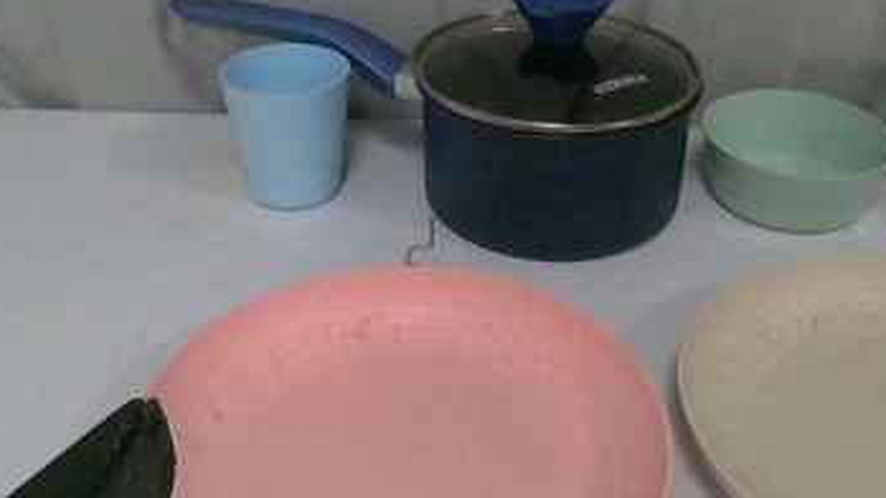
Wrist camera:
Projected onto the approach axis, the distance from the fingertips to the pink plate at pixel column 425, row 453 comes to 25 cm.
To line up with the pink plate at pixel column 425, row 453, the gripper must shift left.
